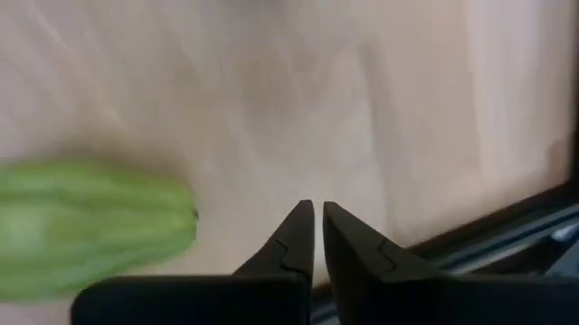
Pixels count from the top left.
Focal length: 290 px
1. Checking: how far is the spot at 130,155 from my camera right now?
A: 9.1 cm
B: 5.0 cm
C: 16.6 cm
C
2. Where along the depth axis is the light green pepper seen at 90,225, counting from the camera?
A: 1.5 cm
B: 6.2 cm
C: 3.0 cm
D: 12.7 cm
D
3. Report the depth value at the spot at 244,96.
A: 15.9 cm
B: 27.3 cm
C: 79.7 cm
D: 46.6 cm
A
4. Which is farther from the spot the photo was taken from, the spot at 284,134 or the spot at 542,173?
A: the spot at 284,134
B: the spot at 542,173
B
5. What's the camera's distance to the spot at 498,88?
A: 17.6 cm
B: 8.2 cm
A
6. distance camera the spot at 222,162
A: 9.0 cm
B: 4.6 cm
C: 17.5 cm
C
